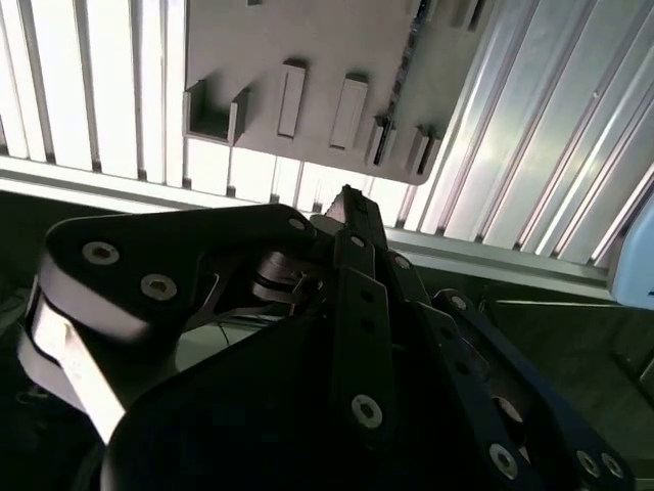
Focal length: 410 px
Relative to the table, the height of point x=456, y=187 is 0 mm.
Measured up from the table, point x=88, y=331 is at 281 mm.
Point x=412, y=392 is 278 mm above the table.
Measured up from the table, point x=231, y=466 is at 302 mm.
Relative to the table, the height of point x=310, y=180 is 0 mm.
